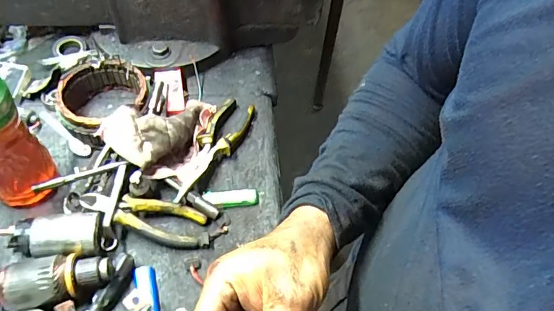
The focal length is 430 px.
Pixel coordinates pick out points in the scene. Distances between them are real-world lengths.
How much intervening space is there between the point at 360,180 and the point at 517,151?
0.153 m

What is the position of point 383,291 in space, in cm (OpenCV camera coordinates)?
(8.1, 10.3, 32.5)

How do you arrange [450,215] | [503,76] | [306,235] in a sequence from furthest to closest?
[306,235]
[450,215]
[503,76]

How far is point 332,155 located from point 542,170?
19.0 centimetres

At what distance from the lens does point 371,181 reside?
37.8cm

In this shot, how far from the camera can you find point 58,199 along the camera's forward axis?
0.570 meters

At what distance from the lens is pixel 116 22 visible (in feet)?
2.200

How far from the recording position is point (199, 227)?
0.577m

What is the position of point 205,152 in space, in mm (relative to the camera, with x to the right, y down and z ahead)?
(-102, -4, 608)

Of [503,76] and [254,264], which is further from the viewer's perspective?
[254,264]

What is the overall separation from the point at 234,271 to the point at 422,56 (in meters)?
0.248

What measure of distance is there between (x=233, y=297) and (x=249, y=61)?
0.520m

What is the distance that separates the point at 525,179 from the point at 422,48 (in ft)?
0.613

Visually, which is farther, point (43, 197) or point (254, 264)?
point (43, 197)

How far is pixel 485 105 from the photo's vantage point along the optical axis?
0.249 metres

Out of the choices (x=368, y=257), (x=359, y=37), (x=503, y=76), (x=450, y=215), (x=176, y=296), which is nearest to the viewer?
(x=503, y=76)

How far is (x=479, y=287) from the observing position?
0.260 metres

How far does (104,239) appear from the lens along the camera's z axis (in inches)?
20.69

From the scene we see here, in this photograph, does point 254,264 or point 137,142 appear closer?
point 254,264

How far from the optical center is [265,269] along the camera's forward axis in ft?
0.985

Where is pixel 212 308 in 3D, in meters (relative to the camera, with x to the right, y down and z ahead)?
(-0.043, 0.101, 0.285)

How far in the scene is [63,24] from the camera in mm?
673

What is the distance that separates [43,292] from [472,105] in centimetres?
45.8
